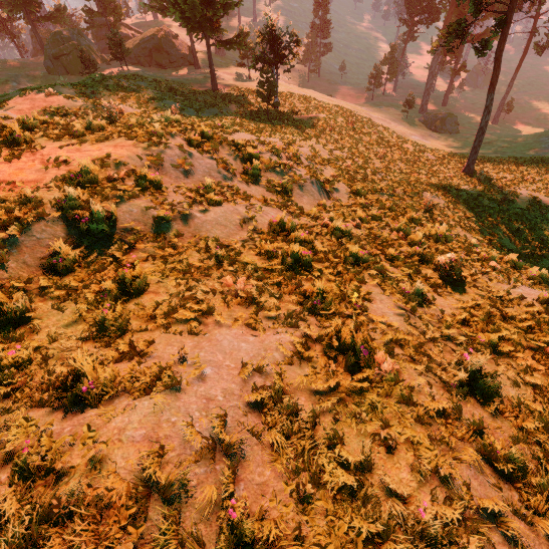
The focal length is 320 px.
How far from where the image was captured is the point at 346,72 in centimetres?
7046

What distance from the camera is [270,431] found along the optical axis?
10.7ft

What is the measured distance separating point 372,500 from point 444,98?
76775 mm

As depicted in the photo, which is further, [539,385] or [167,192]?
[167,192]

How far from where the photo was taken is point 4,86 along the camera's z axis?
120 ft

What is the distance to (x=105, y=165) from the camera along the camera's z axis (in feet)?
26.2

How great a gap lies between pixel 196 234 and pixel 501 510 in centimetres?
646

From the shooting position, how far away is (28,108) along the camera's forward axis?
14818 mm

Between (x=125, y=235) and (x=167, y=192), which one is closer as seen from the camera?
(x=125, y=235)

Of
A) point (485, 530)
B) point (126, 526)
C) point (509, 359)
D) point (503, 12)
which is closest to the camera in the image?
point (126, 526)

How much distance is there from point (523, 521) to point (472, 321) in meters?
3.57

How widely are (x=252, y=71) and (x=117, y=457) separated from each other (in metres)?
61.9

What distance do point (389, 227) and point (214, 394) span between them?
912 cm

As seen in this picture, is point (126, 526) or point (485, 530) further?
point (485, 530)

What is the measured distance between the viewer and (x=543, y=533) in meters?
2.95

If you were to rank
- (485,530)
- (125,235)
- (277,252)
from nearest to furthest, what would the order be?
1. (485,530)
2. (125,235)
3. (277,252)

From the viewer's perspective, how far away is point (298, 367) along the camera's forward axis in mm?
4187

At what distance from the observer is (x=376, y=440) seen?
132 inches

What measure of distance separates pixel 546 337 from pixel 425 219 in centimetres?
888

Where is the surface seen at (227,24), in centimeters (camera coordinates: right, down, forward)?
(-1083, -5807, 7459)

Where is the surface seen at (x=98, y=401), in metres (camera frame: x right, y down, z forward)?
(-1.77, 1.28, 3.30)

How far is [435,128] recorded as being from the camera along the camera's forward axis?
45.4 meters

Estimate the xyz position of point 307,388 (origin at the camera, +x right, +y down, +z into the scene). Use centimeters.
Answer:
(41, 140, 392)
